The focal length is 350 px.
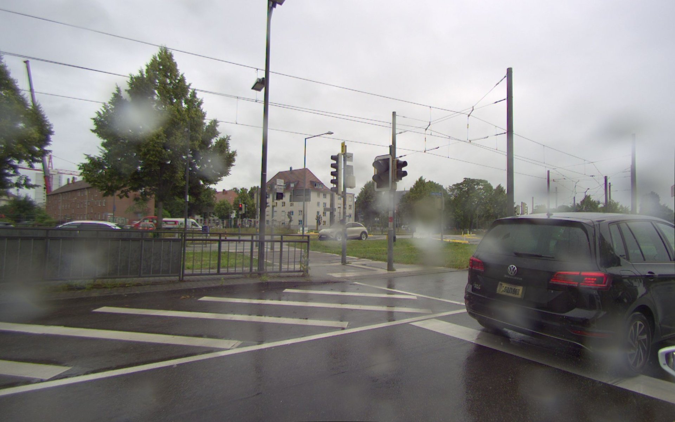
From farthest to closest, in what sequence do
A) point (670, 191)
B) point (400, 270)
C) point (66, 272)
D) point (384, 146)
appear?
point (670, 191), point (384, 146), point (400, 270), point (66, 272)

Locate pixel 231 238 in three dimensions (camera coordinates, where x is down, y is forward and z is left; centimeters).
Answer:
(53, 748, 235)

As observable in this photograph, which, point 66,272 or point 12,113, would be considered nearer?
point 66,272

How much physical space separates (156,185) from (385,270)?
25.2 m

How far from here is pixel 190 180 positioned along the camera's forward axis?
97.3 feet

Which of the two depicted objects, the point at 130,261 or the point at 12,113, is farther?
the point at 12,113

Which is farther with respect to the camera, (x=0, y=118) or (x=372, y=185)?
(x=0, y=118)

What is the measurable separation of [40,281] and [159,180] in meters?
24.6

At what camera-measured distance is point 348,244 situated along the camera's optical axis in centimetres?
2066

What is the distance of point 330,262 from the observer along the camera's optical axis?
11129 millimetres

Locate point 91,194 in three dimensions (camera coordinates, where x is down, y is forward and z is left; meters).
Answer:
(-4.13, 79.03, 56.83)

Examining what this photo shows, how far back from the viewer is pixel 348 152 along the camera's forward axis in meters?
12.6

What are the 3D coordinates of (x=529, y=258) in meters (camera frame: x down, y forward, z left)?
(0.42, 3.38, -1.86)

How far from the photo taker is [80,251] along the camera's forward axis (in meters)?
6.09

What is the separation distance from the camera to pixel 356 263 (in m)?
11.0

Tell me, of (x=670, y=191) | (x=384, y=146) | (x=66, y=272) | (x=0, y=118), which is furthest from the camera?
(x=670, y=191)

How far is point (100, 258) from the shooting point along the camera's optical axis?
6.30 metres

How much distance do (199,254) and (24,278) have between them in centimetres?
771

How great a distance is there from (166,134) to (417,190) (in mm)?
57574

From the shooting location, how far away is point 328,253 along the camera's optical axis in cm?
1515

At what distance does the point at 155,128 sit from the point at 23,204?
7949cm

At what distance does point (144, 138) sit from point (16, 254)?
21840 mm

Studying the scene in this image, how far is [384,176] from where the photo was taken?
31.8ft
